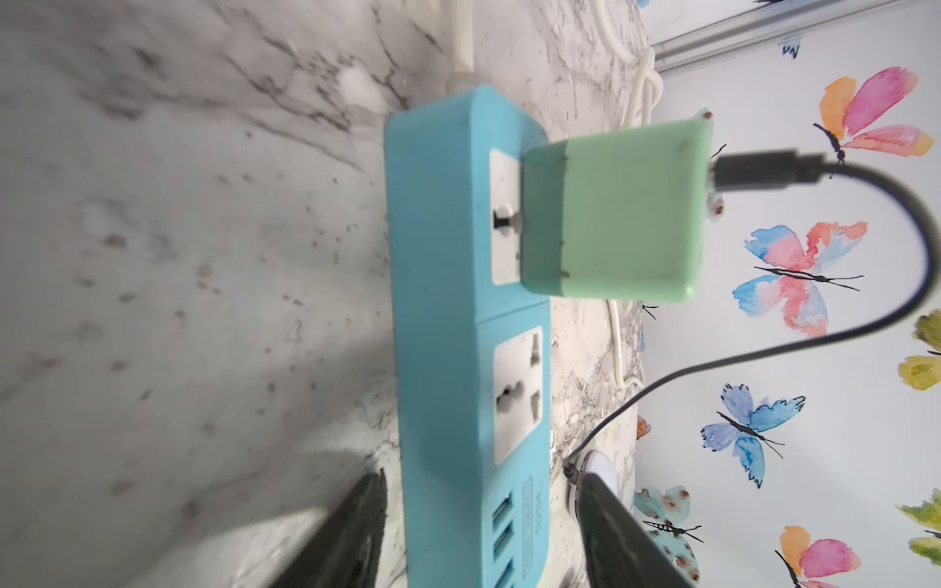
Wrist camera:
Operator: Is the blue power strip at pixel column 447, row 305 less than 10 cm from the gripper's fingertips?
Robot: yes
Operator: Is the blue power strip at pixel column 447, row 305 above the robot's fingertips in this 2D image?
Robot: yes
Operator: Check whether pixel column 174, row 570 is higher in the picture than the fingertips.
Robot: no
